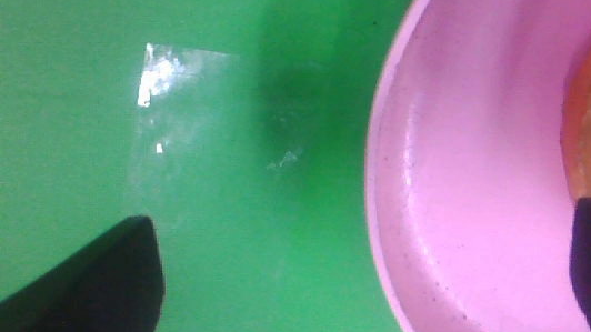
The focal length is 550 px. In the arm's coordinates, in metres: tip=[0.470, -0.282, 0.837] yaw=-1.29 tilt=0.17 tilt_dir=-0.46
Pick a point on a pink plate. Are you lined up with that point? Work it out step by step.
Pink plate: at (470, 208)
Spot straight below the gripper: (341, 167)
Offset right in the image ≈ 0.042 m
Offset up in the image ≈ -0.012 m
Image right, in the arm's axes = (cos(yaw), sin(yaw)) = (cos(-1.29), sin(-1.29)) = (0.277, -0.961)
Image up, in the arm's axes = (-sin(yaw), cos(yaw)) = (0.961, 0.277)
Move = offset right · image right + offset up · image up = 0.042 · (0.277, -0.961) + (-0.012) · (0.961, 0.277) = (0.000, -0.044) m
Target = tip + move = (0.470, -0.282) + (0.000, -0.044) = (0.470, -0.326) m
Length of the move = √(0.000² + (-0.044)²) = 0.044 m
Lined up (within 0.02 m)? 0.044 ≥ 0.02, so no
